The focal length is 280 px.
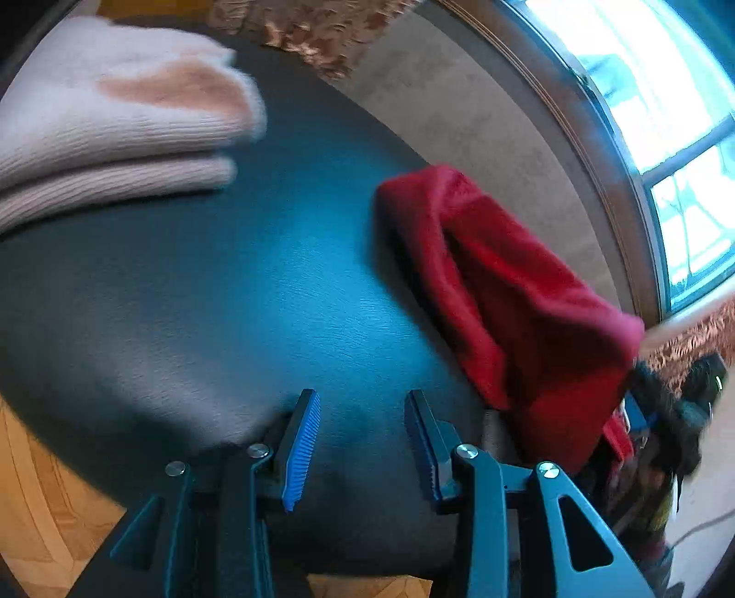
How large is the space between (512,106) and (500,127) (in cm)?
7.1

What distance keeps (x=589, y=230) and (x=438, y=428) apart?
0.888 meters

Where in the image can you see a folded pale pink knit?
[115,120]

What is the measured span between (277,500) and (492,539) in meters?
0.056

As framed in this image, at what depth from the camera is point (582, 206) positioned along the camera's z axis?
22.88 inches

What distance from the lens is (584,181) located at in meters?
0.531

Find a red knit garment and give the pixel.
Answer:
(514,294)

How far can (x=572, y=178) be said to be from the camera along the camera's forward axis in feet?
1.774

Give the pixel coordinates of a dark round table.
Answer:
(229, 299)

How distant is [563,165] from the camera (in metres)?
0.529

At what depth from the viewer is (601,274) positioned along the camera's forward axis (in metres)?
0.697

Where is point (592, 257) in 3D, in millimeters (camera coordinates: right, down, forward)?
(730, -197, 670)

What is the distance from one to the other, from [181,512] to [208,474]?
0.067 feet

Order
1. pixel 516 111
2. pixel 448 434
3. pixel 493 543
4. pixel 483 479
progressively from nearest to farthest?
pixel 493 543 → pixel 483 479 → pixel 448 434 → pixel 516 111

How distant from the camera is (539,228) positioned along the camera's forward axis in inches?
26.73

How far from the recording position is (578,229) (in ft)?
2.069

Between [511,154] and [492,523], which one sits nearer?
[492,523]

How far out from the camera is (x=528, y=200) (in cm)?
63.9

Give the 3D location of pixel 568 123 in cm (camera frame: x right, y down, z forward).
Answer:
(51.5, -49.3, 44.0)

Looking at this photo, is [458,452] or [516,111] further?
[516,111]
